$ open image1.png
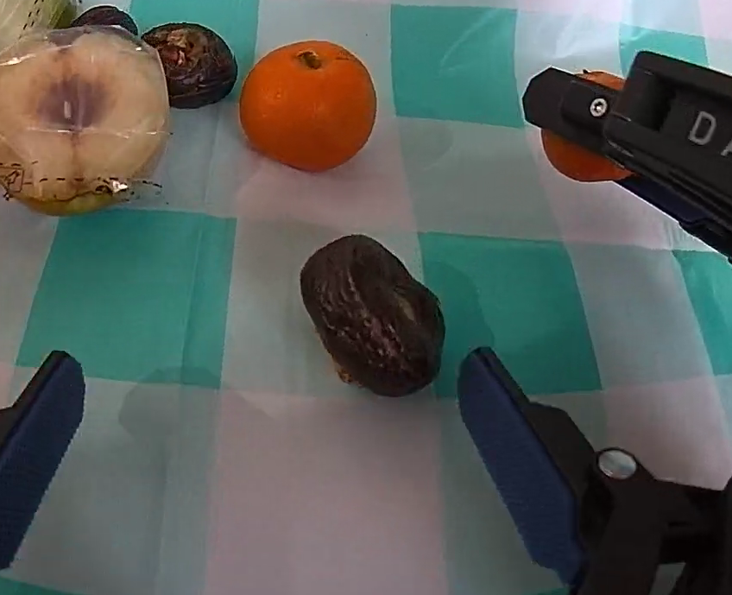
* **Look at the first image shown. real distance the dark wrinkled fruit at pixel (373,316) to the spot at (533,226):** 89 millimetres.
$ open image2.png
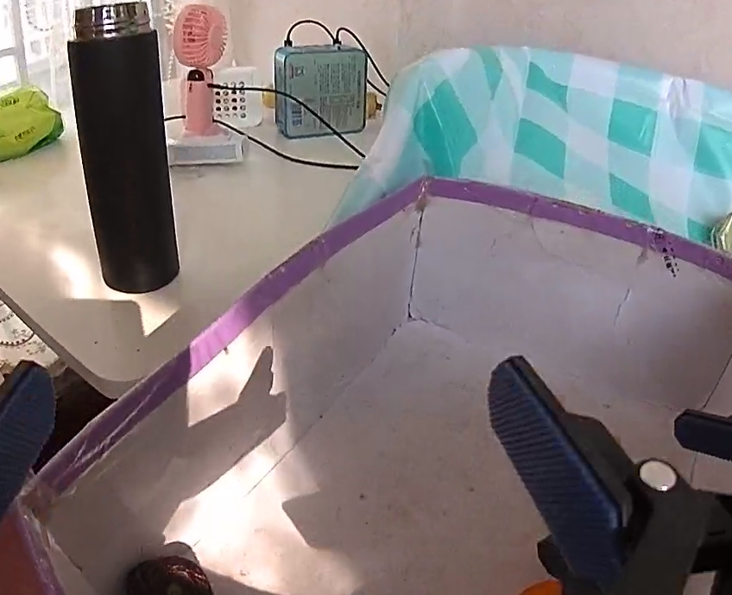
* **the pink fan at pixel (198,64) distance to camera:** 630 millimetres.
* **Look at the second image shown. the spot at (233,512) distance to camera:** 265 millimetres.
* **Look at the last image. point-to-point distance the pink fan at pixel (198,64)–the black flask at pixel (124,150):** 372 millimetres.
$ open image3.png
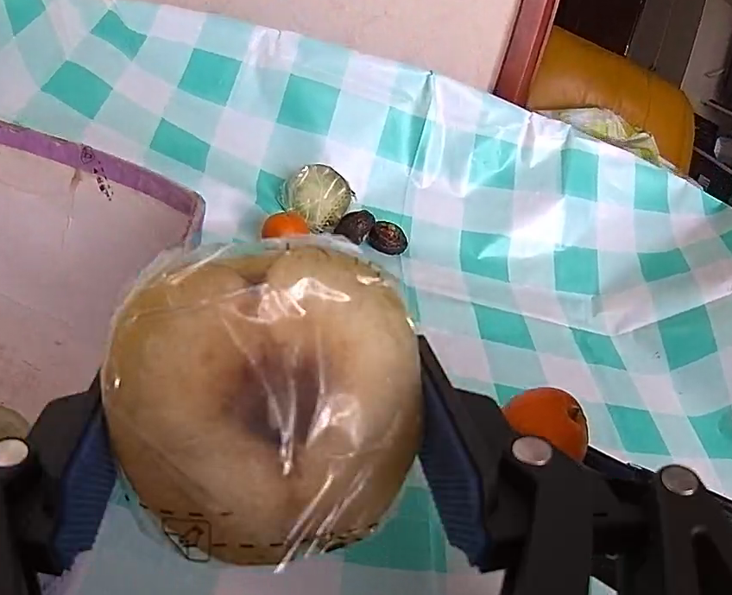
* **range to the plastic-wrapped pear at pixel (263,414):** 88 millimetres.
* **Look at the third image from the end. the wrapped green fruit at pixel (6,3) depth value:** 137 millimetres.
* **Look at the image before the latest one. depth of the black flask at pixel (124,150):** 327 millimetres.
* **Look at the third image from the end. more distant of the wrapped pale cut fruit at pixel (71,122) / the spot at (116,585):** The wrapped pale cut fruit at pixel (71,122).
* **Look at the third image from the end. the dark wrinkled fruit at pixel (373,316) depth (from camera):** 122 millimetres.
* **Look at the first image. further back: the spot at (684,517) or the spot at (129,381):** The spot at (129,381).
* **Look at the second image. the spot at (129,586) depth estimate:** 199 millimetres.
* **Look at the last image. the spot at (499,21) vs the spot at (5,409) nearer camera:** The spot at (5,409).
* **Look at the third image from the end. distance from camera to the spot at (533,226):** 182 millimetres.
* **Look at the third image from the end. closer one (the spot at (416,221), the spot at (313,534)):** The spot at (313,534).
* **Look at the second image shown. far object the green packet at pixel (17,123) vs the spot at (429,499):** The green packet at pixel (17,123).
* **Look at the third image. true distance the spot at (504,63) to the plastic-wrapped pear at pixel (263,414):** 916 millimetres.
